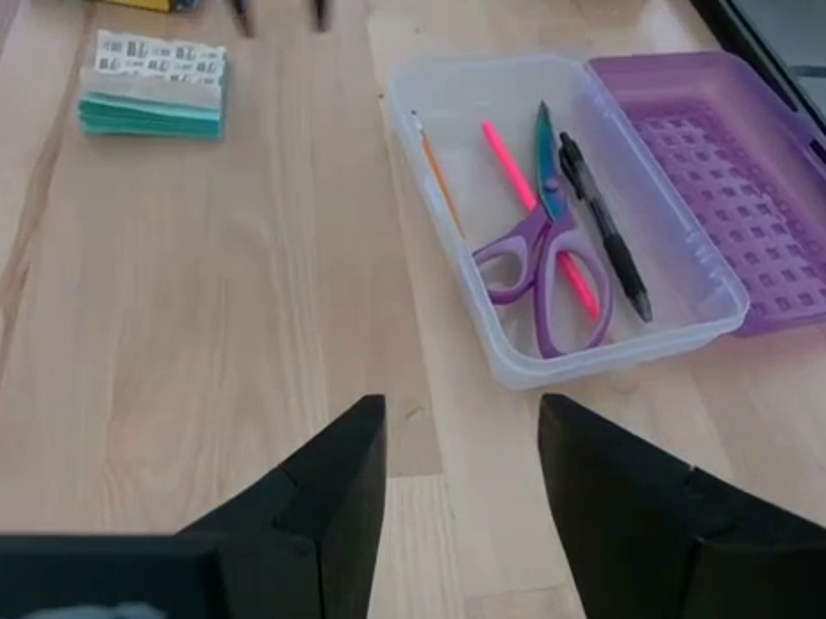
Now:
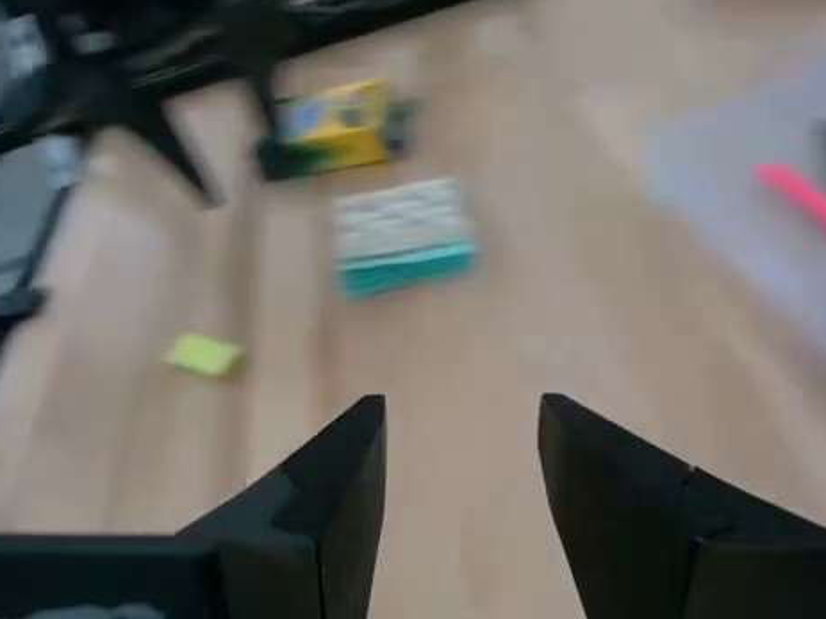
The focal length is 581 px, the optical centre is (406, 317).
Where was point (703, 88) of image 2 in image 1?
[472, 46]
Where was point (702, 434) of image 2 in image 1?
[352, 315]
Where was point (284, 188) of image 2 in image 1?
[49, 2]
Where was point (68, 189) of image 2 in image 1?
out of view
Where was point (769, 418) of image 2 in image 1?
[406, 313]
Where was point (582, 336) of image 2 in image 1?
[289, 219]
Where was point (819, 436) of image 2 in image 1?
[435, 332]
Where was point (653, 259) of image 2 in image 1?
[373, 173]
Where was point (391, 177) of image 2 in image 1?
[167, 29]
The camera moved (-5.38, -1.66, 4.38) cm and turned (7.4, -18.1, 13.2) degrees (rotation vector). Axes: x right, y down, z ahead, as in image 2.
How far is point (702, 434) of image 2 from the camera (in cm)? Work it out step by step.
In image 1: (352, 315)
Lens distortion: small
With the camera's turn undone = (352, 315) rotated by (-7.4, 18.1, -13.2) degrees = (547, 382)
Parallax in x = 547 − 702 = -155 px
Pixels from centre = 547 − 406 = 141 px
Depth = (focal length × move right − pixels from centre × move ahead) ÷ parallax = (581 × (-5.38) − 141 × 4.38) ÷ (-155) = (-3125.78 − 617.58) ÷ (-155) = -3743.36 ÷ (-155) = 24.2 cm
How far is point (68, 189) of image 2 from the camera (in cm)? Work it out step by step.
In image 1: out of view, so can't triangulate
Estimated depth ≈ 50.8 cm
